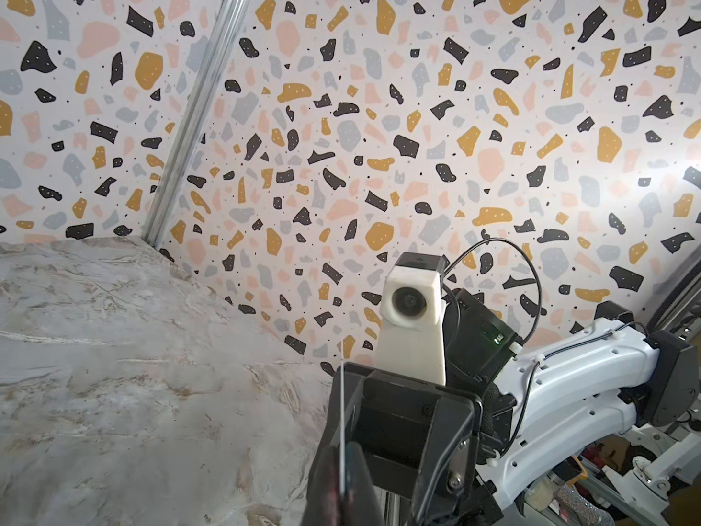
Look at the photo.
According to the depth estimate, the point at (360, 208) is 29 inches from the camera.
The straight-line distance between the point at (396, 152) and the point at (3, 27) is 24 inches.
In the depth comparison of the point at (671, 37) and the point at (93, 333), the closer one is the point at (93, 333).
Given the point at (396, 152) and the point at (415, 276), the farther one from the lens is the point at (396, 152).
